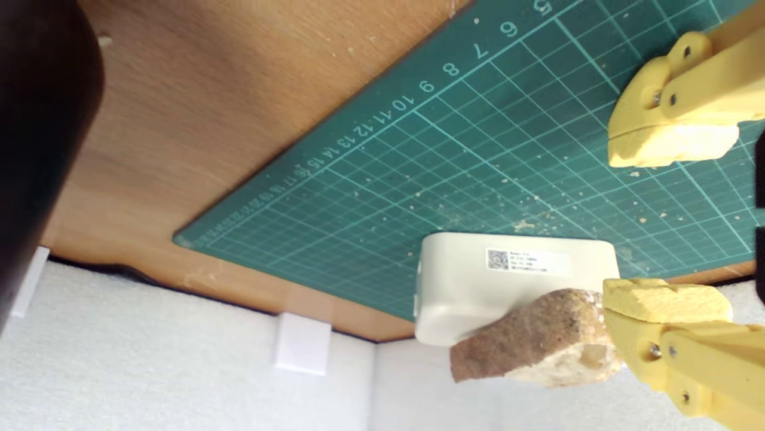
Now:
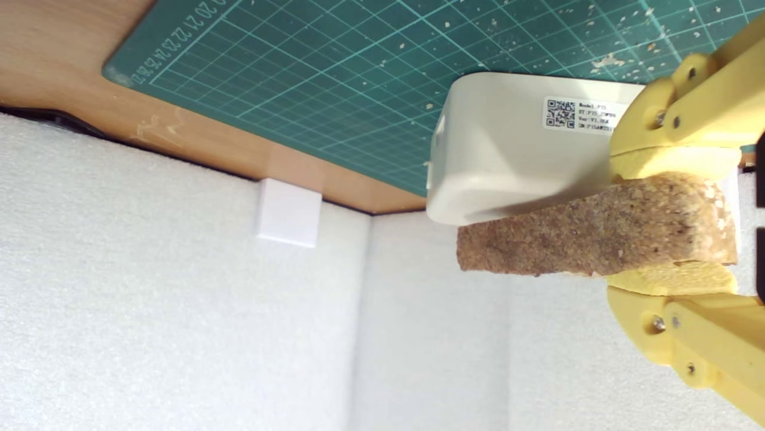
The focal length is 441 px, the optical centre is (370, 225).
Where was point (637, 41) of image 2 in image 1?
[537, 213]
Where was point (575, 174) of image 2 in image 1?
[513, 301]
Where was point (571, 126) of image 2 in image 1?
[506, 267]
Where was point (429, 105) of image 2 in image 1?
[410, 253]
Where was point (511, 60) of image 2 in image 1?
[459, 225]
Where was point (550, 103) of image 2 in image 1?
[489, 252]
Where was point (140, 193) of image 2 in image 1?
[180, 330]
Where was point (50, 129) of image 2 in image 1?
[116, 280]
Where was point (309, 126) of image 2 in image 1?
[322, 270]
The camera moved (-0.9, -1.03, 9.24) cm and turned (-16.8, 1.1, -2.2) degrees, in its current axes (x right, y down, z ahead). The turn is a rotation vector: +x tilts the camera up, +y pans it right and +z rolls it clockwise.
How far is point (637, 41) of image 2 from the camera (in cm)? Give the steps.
Match in image 1: (537, 213)
Lens distortion: small
With the camera's turn undone = (537, 213) rotated by (16.8, -1.1, 2.2) degrees = (538, 86)
Shift in x = 538 - 637 = -99 px
Pixels from centre = 538 - 370 = 168 px
Depth = (focal length * move right - pixels from centre * move ahead) / shift = (441 * (-0.9) - 168 * 9.24) / (-99) = (-396.9 - 1552.32) / (-99) = -1949.22 / (-99) = 19.7 cm
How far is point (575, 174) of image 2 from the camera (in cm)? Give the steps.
Match in image 1: (513, 301)
Lens distortion: small
With the camera's turn undone = (513, 301) rotated by (16.8, -1.1, 2.2) degrees = (502, 176)
Shift in x = 502 - 575 = -73 px
Pixels from centre = 502 - 370 = 132 px
Depth = (focal length * move right - pixels from centre * move ahead) / shift = (441 * (-0.9) - 132 * 9.24) / (-73) = (-396.9 - 1219.68) / (-73) = -1616.58 / (-73) = 22.1 cm
